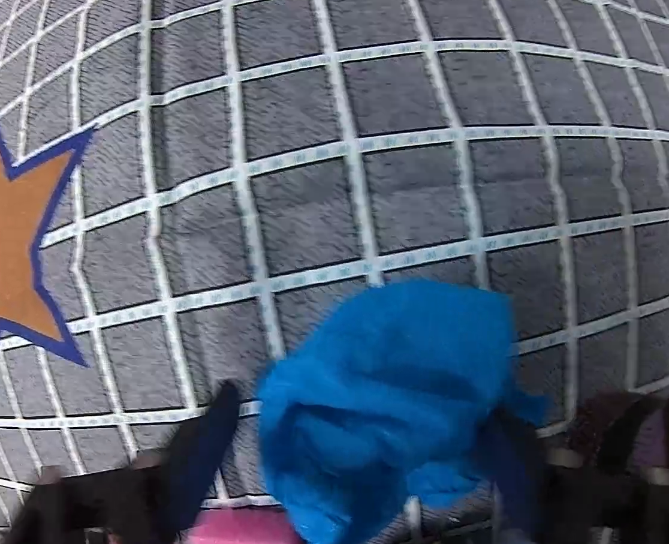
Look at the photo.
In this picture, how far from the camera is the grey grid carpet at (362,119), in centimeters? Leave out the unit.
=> 12.2
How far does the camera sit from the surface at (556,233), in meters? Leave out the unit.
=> 0.120
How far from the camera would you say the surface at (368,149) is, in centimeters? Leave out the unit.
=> 12.2
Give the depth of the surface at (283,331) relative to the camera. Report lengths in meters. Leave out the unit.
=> 0.131
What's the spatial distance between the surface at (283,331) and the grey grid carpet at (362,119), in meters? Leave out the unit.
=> 0.080
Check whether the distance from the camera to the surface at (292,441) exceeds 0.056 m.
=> Yes
